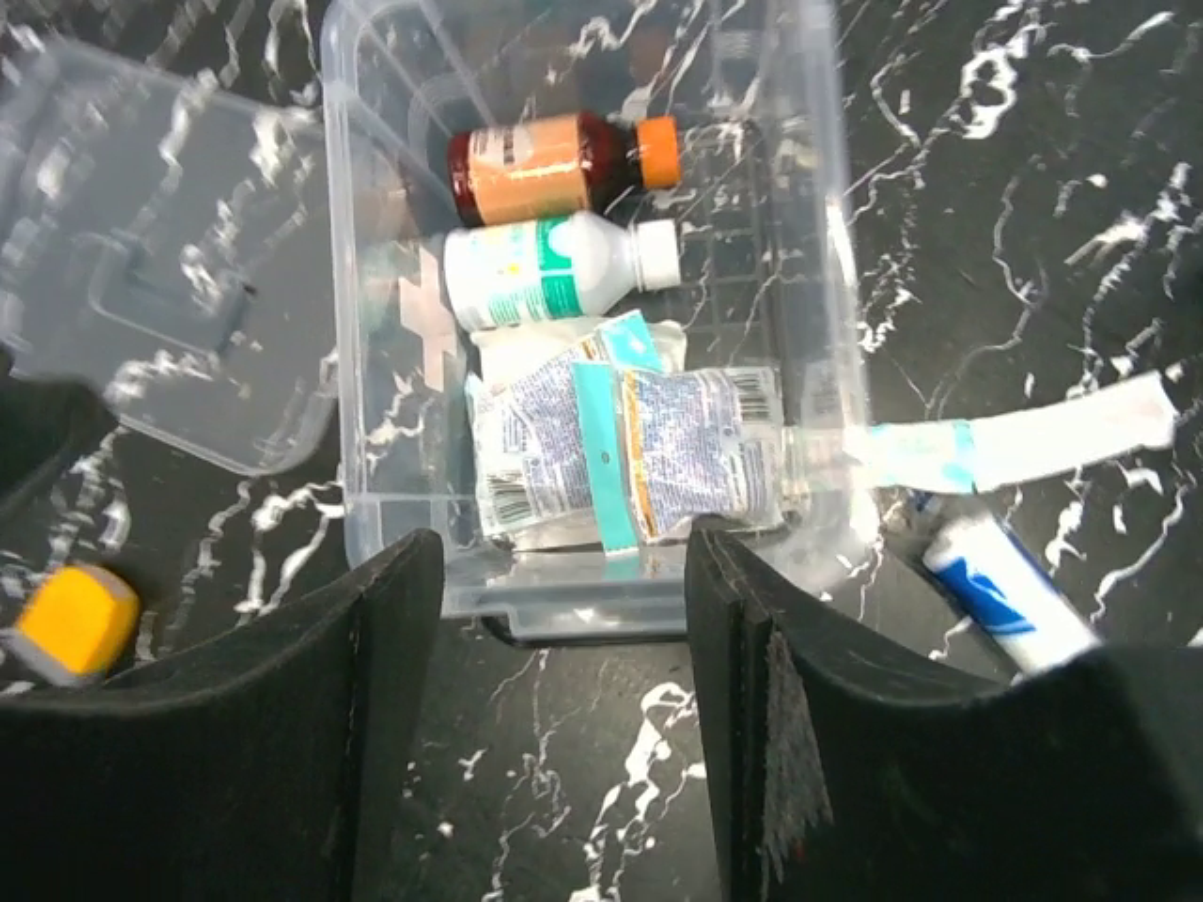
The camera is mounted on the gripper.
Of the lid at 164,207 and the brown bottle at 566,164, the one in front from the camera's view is the brown bottle.
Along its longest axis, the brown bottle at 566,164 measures 10 centimeters.
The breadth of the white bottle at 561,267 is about 4 centimeters.
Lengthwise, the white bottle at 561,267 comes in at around 10 centimeters.
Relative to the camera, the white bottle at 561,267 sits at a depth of 31 centimeters.
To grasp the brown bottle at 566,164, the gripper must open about 4 centimeters.
